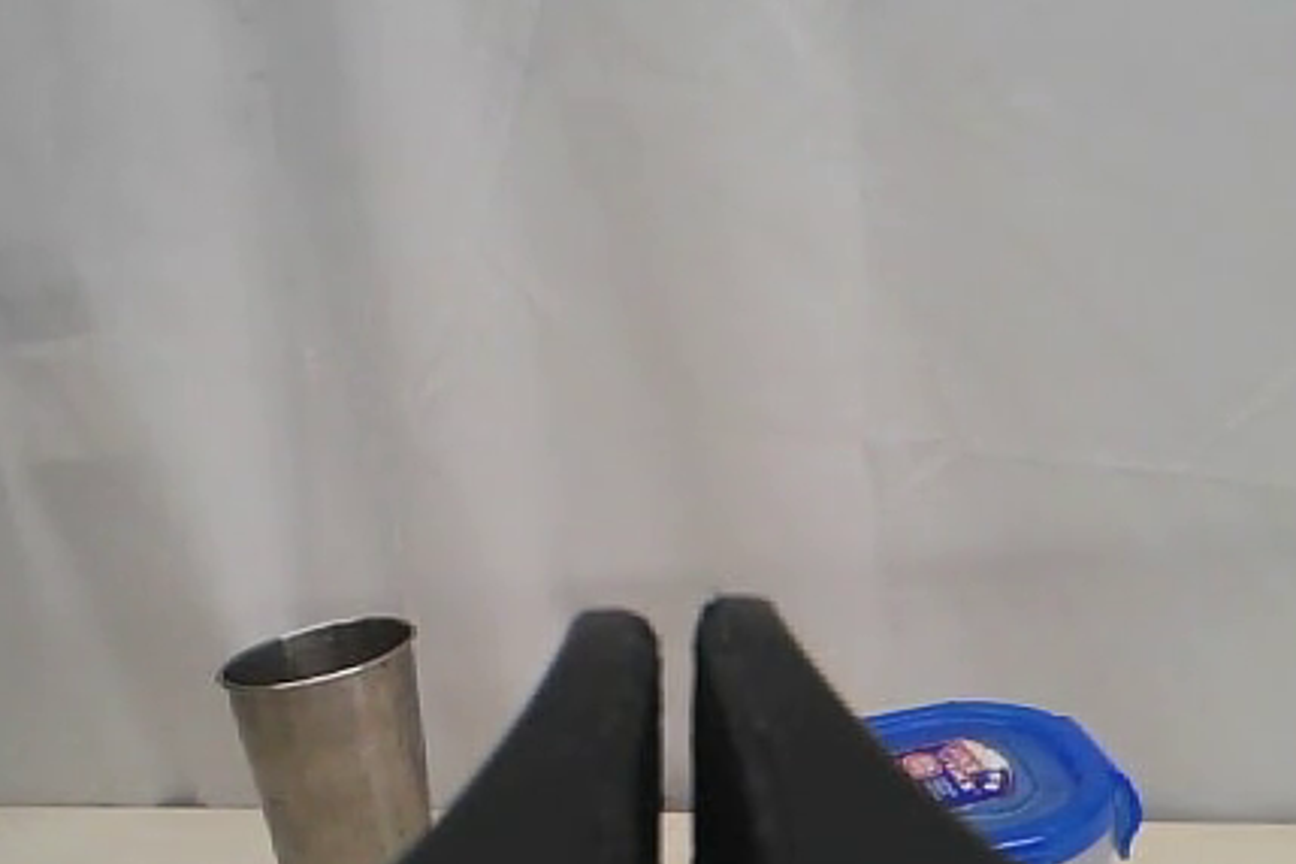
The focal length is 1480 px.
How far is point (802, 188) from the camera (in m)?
0.708
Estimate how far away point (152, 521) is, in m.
0.886
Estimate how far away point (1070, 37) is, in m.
0.650
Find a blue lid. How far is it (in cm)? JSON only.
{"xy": [1022, 771], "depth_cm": 35.5}
